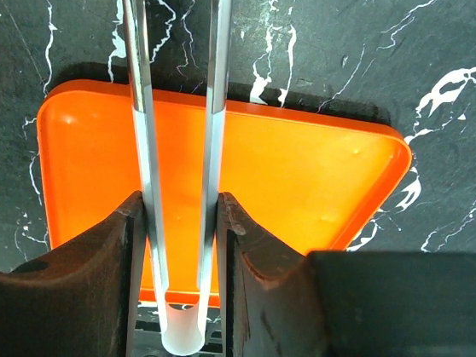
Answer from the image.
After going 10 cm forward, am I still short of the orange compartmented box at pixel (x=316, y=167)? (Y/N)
N
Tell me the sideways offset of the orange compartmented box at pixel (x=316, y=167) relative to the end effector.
0.073 m to the right
